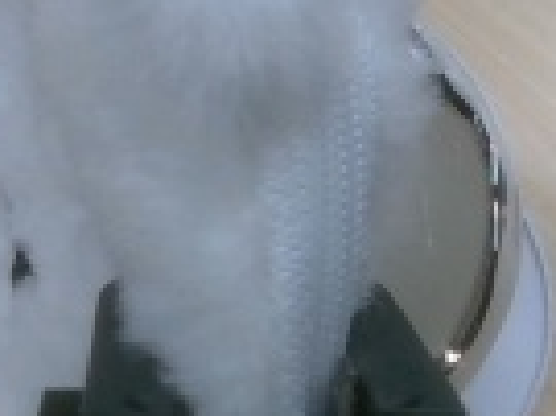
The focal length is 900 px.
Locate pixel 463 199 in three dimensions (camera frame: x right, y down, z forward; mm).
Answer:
(40, -1, 208)

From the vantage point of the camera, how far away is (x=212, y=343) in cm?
8.4

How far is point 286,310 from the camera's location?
0.085 metres

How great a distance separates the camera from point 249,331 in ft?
0.276

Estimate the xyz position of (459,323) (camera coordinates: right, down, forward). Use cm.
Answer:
(3.9, 2.6, 20.1)

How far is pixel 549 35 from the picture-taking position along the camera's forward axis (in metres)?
0.379

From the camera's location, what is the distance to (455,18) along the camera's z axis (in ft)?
1.243

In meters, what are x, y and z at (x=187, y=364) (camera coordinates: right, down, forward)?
(-0.009, 0.015, 0.085)

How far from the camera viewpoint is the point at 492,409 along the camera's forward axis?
272 mm

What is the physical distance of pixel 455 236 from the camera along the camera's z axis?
0.206 m

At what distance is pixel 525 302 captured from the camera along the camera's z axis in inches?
11.61

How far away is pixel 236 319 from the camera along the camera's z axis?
8.4 cm
